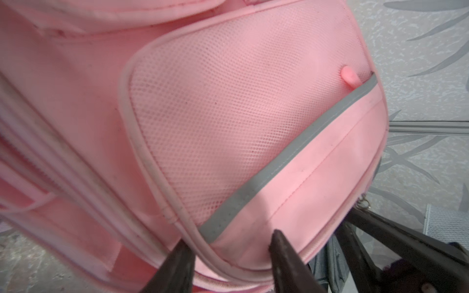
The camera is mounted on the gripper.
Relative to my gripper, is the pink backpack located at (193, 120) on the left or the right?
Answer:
Left
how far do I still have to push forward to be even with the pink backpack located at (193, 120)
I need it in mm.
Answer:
17 mm
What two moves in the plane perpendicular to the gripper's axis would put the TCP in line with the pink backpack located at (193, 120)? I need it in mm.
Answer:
21 mm to the left; 61 mm up
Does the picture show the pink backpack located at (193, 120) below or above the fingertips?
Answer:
Above
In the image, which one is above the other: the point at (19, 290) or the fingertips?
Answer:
The fingertips
